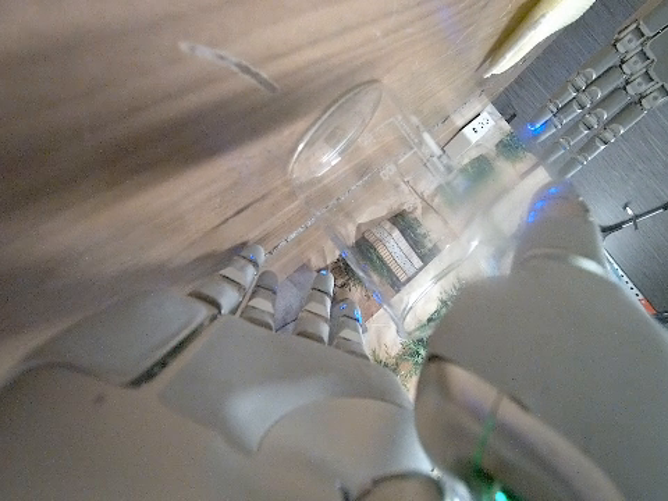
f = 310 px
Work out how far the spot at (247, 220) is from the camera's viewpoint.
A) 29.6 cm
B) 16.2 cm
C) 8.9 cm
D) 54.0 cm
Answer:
B
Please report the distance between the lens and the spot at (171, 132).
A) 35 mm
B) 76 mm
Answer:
B
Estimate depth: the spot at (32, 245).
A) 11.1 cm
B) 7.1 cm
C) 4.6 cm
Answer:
B
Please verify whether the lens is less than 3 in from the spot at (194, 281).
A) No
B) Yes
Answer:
A
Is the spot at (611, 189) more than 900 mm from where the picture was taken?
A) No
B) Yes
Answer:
B
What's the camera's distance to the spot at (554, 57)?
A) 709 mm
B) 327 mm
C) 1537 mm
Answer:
C
